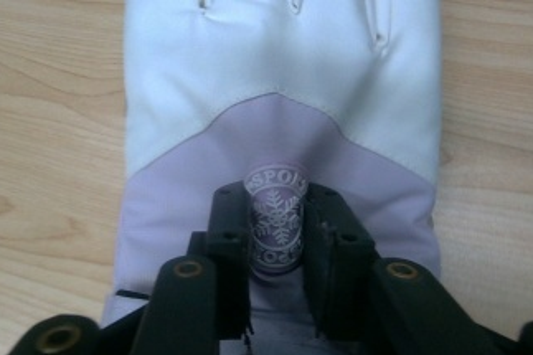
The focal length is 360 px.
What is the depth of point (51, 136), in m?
0.161
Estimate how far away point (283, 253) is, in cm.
8.7
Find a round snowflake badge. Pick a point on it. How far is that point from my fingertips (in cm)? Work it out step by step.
Where the fingertips would meet: at (267, 218), depth ~ 11.2 cm
Round snowflake badge: at (278, 225), depth ~ 8.6 cm
Forward = object depth - fingertip depth = 8.6 - 11.2 = -2.6 cm
Right of the fingertips ~ 0.1 cm
Down from the fingertips ~ 0.0 cm
Straight-line distance = sqrt(forward**2 + right**2 + down**2) = sqrt((-2.6)**2 + 0.1**2 + 0.0**2) = 2.6 cm
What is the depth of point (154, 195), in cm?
9.9
